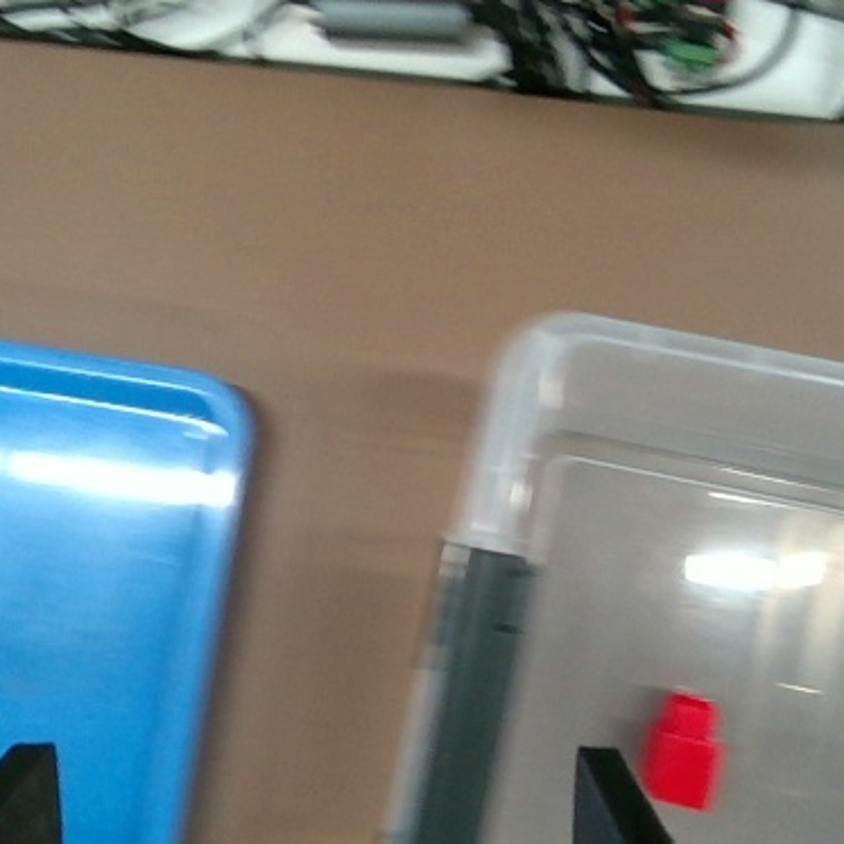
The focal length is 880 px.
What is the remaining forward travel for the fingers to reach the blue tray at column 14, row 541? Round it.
15 inches
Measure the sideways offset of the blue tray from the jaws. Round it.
Left by 8 inches
